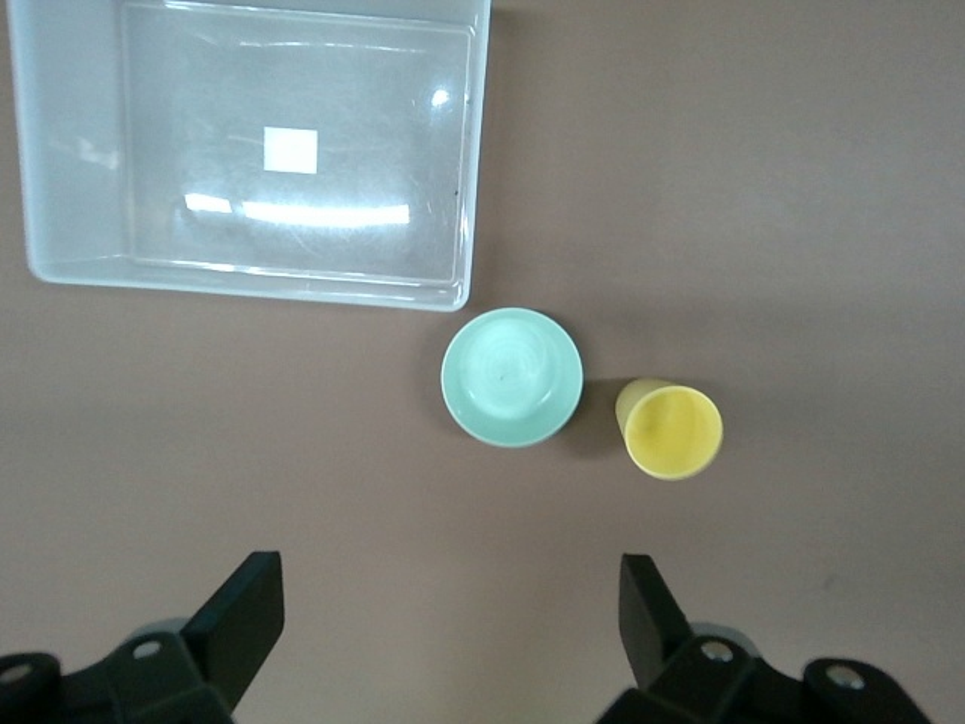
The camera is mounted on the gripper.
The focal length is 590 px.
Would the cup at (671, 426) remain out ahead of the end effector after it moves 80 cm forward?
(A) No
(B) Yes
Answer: (A) No
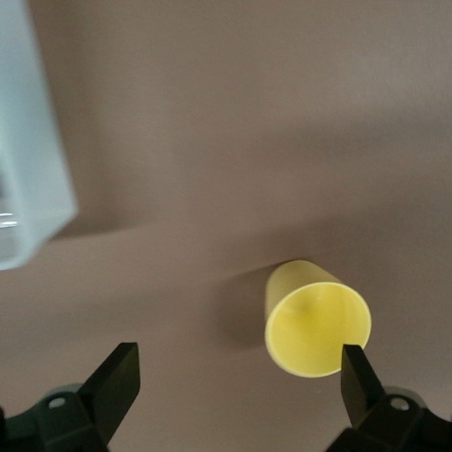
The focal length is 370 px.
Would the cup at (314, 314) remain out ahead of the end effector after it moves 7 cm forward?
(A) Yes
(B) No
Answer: (A) Yes
